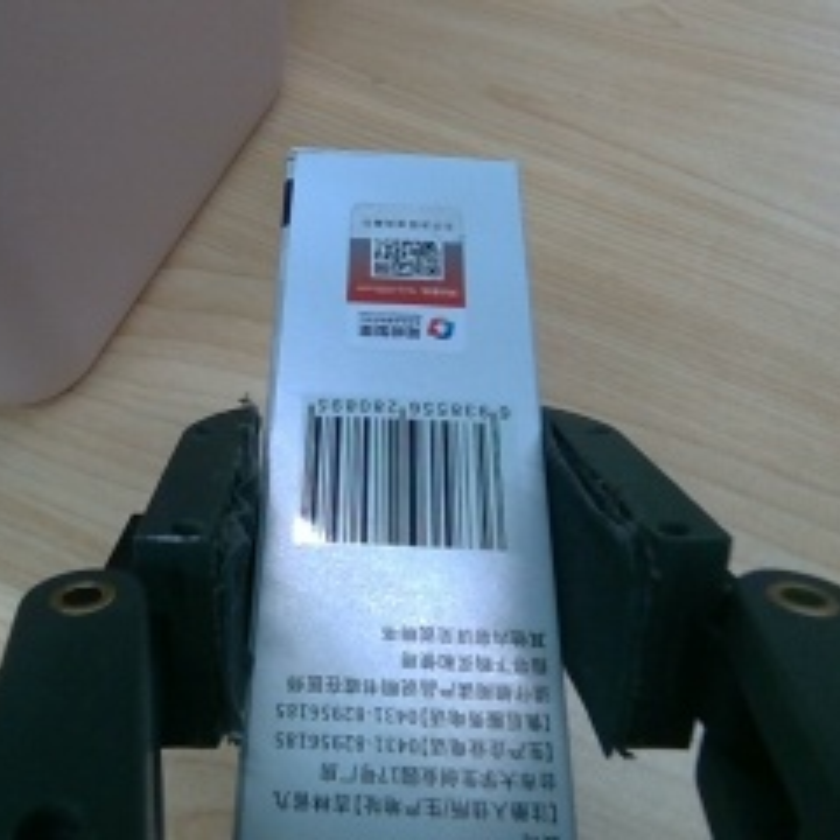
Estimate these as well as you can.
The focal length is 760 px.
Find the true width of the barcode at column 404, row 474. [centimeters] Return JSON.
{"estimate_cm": 1.6}
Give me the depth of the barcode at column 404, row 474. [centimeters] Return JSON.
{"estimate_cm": 9.0}
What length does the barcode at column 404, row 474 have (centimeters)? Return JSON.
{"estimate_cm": 2.3}
